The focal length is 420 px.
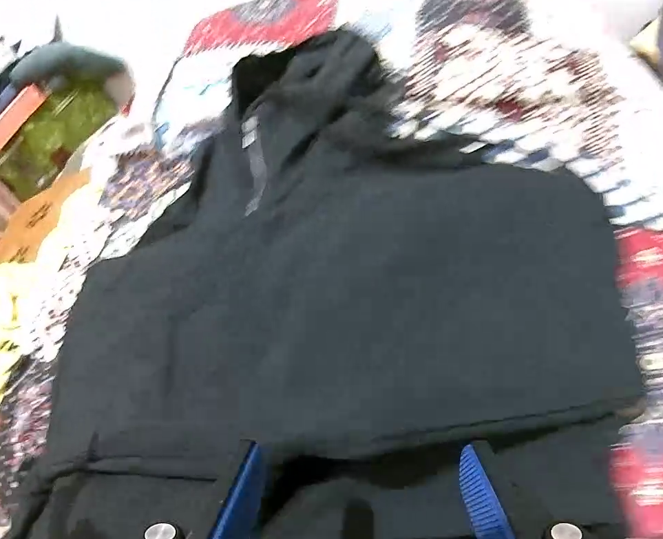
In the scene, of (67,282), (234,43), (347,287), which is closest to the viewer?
(347,287)

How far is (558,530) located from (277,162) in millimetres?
319

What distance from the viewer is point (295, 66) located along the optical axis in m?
0.458

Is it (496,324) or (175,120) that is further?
(175,120)

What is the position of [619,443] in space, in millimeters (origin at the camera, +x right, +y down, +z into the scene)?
(155, 87, 175)

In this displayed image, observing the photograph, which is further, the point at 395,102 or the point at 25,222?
the point at 25,222

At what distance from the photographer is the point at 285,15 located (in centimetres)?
61.0

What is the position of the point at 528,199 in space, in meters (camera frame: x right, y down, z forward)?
(0.134, -0.053, 0.270)

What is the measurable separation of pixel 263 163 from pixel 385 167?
10.3 centimetres

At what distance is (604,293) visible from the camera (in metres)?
0.211

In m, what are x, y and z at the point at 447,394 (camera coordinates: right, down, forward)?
(0.059, 0.063, 0.203)

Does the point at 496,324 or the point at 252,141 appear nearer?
the point at 496,324

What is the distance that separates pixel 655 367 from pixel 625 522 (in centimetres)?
9.2

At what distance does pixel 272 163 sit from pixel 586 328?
0.259m

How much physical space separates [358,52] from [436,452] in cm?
36.8

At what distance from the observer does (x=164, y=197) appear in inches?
19.24

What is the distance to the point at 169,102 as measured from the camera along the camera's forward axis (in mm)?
561

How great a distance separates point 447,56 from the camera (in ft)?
1.387

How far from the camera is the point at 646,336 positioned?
202 mm

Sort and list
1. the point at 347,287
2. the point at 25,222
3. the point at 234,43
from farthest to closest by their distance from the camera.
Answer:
1. the point at 25,222
2. the point at 234,43
3. the point at 347,287

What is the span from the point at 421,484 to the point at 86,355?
1.048ft

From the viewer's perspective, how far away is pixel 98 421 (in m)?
0.275

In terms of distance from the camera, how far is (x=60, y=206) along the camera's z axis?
0.795 m
